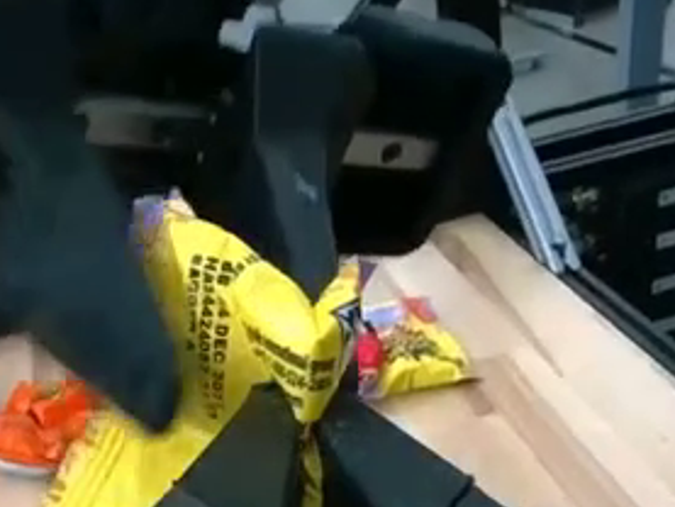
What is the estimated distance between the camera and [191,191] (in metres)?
0.177

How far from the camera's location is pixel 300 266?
12.6 centimetres

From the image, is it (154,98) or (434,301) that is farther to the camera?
(434,301)

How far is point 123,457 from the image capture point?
11.2 cm

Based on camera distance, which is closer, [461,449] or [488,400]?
[461,449]

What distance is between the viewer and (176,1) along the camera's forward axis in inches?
6.41

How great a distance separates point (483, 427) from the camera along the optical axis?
1.427ft

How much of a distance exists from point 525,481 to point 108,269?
1.089ft

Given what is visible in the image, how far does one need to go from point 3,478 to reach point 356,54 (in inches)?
14.75

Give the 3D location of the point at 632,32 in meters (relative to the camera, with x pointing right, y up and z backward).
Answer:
(0.910, 0.689, -2.640)

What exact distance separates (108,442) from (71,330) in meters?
0.018

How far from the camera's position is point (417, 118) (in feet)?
0.635

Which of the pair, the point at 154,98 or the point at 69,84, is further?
the point at 154,98

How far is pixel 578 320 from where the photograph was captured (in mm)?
514

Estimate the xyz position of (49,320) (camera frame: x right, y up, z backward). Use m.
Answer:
(-0.044, -0.010, -0.116)

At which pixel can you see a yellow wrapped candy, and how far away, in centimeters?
(218,332), 10.7 centimeters

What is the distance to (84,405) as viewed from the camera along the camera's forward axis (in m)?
0.449

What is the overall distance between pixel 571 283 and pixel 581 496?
19.6 centimetres
